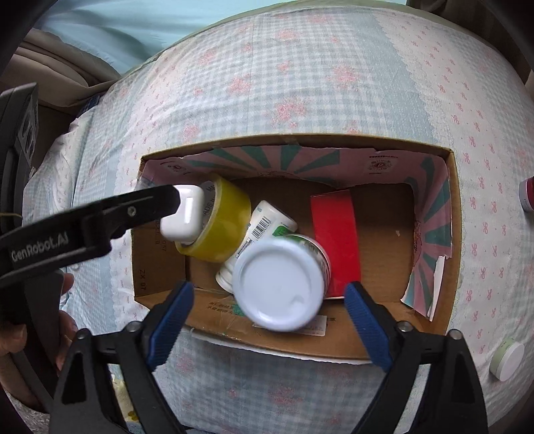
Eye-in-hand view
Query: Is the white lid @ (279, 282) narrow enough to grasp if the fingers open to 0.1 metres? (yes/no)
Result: Yes.
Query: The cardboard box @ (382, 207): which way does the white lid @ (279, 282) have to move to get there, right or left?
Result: Right.
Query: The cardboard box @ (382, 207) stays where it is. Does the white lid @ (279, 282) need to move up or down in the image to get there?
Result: Up.
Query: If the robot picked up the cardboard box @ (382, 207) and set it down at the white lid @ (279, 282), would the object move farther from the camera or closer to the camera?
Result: Closer.
